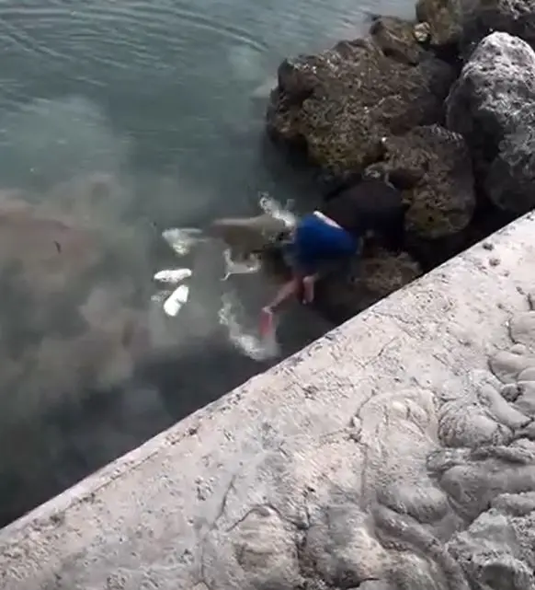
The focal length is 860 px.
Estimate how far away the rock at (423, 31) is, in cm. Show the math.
Endpoints: (422, 21), (422, 43)
True span: about 20.3 cm
Apparent span = 43 - 21 = 22 px
Depth = focal length * true span / apparent span = 860 * 20.3 / 22 = 793.5 cm
